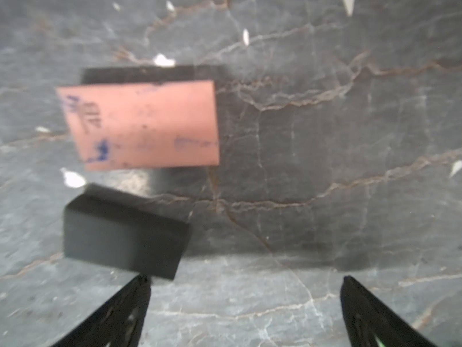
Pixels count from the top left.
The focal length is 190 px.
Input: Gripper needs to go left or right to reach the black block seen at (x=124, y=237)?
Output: Left, as far as I can tell.
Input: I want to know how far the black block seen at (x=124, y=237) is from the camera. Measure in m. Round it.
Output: 0.08 m, roughly.
